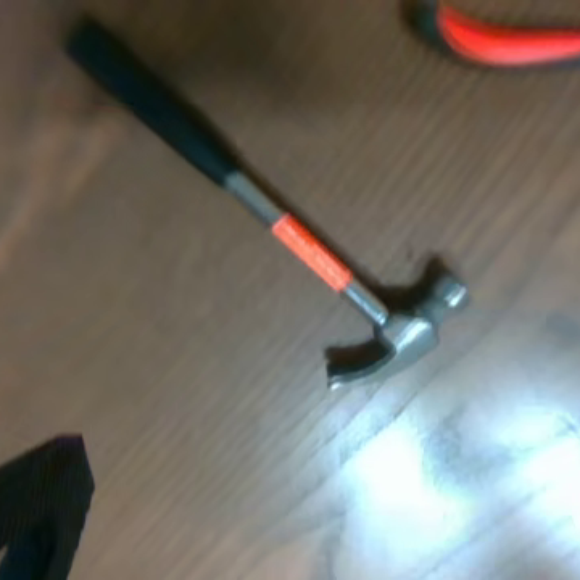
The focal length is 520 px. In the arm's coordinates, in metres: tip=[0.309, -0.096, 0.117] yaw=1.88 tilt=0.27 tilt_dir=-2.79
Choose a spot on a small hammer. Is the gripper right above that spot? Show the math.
Small hammer: at (401, 343)
Going straight down, the gripper lands at: (340, 322)
Gap right in the image ≈ 0.026 m
Gap up in the image ≈ -0.008 m
Image right, in the arm's axes = (cos(yaw), sin(yaw)) = (cos(1.88), sin(1.88)) = (-0.304, 0.953)
Image up, in the arm's axes = (-sin(yaw), cos(yaw)) = (-0.953, -0.304)
Move = gap right × image right + gap up × image up = 0.026 × (-0.304, 0.953) + (-0.008) × (-0.953, -0.304) = (0.000, 0.027) m
New position = tip + move = (0.309, -0.096) + (0.000, 0.027) = (0.309, -0.069) m
Length of the move = √(0.000² + 0.027²) = 0.027 m
Lined up (within 0.02 m)? 0.027 ≥ 0.02, so no
